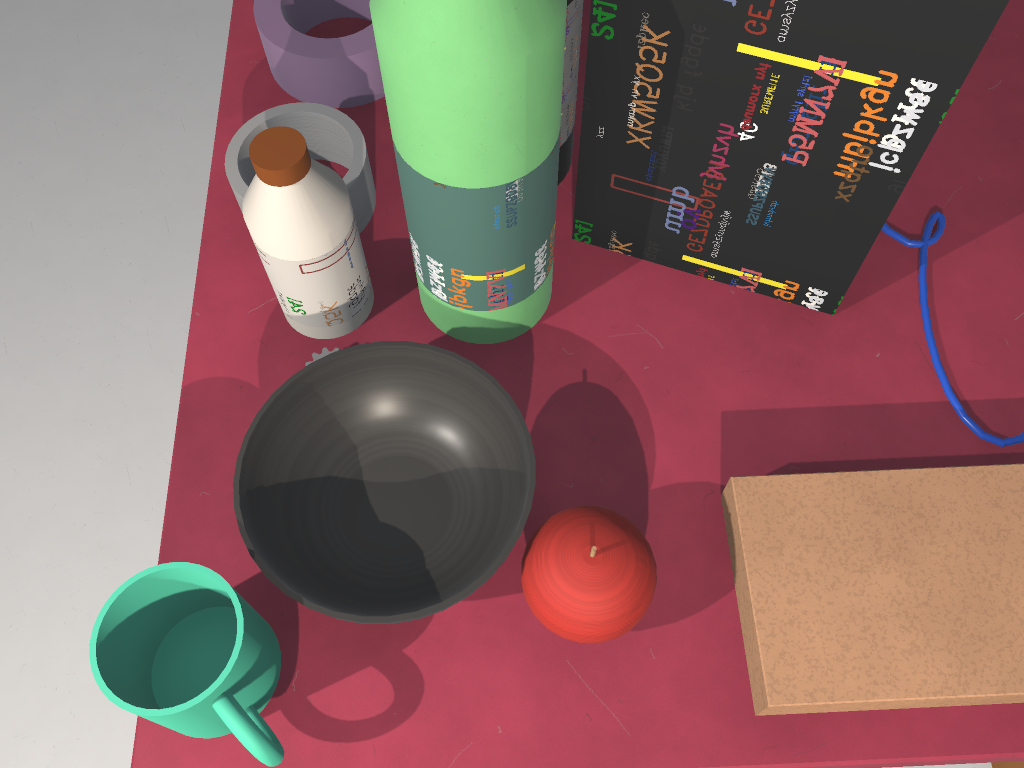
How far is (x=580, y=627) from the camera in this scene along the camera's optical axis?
47.4 centimetres

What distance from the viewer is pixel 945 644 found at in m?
0.485

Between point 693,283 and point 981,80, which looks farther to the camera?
point 981,80

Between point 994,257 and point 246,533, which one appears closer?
point 246,533

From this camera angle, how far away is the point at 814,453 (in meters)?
0.569

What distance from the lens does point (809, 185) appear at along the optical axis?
52.2 cm

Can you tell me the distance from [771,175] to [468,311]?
19.2 cm

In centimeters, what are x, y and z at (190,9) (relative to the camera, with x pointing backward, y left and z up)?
(-194.1, 66.2, 77.1)

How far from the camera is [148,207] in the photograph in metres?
1.706

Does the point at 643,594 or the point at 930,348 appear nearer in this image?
the point at 643,594

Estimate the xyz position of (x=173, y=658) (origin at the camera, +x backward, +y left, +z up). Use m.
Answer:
(-0.512, 0.184, -0.149)

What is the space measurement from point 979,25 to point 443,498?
1.179 feet

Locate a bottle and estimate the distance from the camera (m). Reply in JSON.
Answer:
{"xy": [306, 236], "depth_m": 0.517}

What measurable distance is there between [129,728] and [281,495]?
94.7 centimetres

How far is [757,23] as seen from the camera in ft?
1.459

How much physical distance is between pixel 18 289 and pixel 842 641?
155.9cm

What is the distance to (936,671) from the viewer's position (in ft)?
1.571

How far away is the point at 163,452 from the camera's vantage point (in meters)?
1.483
